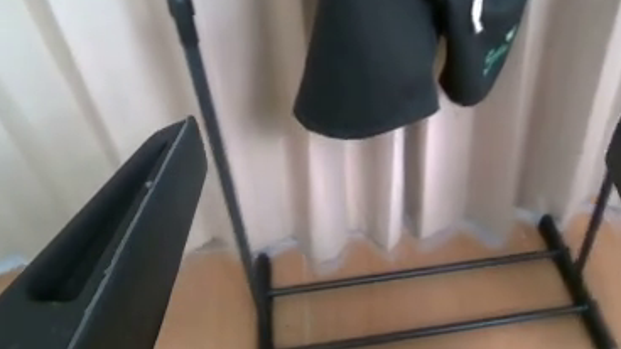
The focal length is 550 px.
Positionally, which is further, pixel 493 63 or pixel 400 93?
pixel 493 63

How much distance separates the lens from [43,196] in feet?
4.58

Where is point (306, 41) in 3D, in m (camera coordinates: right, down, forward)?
(-0.007, -0.257, 1.070)

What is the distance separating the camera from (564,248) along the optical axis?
1.39 metres

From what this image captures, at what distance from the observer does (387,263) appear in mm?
1468

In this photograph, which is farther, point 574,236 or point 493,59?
point 574,236

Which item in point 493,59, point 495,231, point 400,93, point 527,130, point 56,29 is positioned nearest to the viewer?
point 400,93

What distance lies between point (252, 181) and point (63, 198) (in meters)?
0.46

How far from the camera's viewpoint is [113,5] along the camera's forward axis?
40.92 inches

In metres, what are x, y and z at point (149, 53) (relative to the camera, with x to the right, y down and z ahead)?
(-0.311, -0.239, 1.117)

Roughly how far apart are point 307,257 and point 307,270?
0.04 m

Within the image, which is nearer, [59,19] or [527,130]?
[59,19]

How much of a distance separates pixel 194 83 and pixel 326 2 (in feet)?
1.02

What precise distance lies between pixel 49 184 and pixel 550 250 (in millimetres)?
1242

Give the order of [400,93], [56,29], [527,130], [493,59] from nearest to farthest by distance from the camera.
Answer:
[400,93] < [493,59] < [56,29] < [527,130]

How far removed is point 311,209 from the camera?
53.03 inches

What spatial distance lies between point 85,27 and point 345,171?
0.63m

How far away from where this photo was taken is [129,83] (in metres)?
1.15

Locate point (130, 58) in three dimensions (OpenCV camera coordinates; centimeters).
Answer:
(-34.6, -22.8, 111.5)

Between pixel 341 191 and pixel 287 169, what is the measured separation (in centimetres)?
14.6

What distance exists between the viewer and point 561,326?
1272 millimetres

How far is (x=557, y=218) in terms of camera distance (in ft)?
4.77

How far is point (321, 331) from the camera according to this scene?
1347mm
